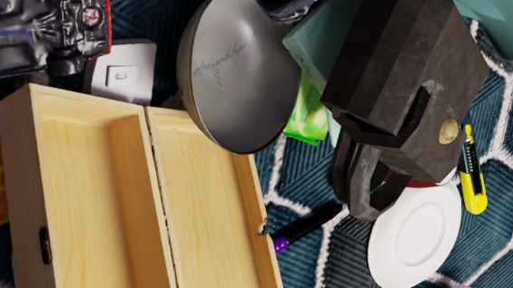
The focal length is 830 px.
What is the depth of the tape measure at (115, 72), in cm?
71.9
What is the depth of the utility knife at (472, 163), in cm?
102.1
